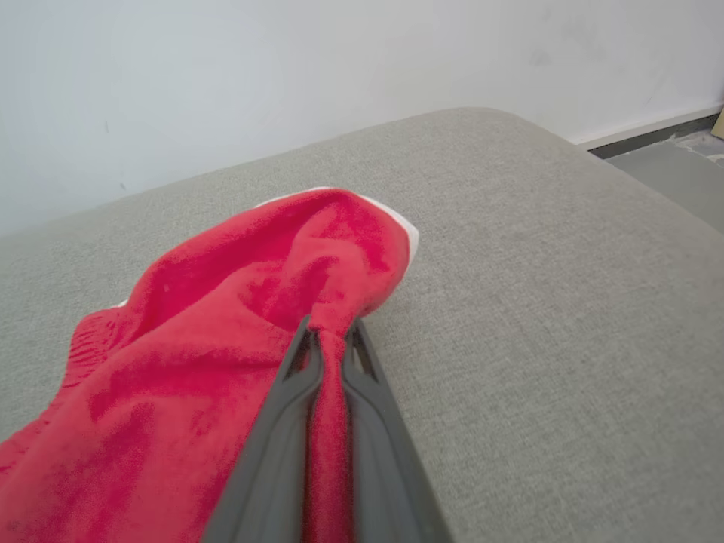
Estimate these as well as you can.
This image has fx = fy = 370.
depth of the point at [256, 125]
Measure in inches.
The camera is 23.3 in from the point at [256, 125].

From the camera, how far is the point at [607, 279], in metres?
Depth: 0.210 m.

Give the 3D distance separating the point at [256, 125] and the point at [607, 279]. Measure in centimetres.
The distance is about 54.5 cm.

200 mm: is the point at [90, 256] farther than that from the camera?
yep

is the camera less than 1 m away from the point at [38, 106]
yep

